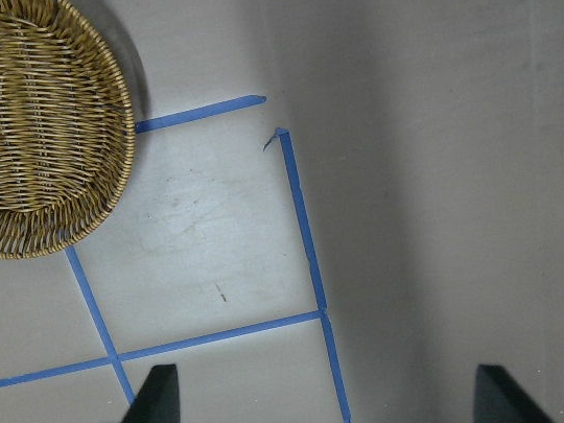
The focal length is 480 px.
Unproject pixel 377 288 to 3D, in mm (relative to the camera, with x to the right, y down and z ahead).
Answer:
(102, 82, 513)

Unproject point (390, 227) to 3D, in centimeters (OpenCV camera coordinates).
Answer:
(11.0, 1.6, 49.1)

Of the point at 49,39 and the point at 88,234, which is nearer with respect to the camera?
the point at 49,39

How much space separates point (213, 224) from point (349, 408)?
0.904 feet

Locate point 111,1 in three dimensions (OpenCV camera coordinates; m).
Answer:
(-0.145, -0.178, 0.411)

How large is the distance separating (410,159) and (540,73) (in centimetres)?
13.9

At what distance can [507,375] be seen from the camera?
0.138 meters

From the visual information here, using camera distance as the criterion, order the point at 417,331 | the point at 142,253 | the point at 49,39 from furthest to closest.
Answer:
the point at 417,331, the point at 142,253, the point at 49,39

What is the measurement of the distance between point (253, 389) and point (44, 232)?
280 mm

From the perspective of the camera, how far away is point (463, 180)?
0.479 meters

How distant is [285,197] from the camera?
0.475 metres

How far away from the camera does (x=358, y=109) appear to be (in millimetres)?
451

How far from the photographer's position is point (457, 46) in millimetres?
438

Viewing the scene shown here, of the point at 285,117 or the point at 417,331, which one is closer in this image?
the point at 285,117

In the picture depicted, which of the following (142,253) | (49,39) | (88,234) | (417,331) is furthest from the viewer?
(417,331)

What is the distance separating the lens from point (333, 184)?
47.3 centimetres

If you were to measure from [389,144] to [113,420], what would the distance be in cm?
43.3

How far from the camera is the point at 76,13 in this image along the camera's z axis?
0.387 m

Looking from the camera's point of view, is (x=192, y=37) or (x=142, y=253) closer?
(x=192, y=37)

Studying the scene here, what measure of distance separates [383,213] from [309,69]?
0.159m

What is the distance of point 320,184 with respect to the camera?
0.473 m

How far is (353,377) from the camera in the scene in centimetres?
54.8

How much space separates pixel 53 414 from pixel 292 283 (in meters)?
0.313
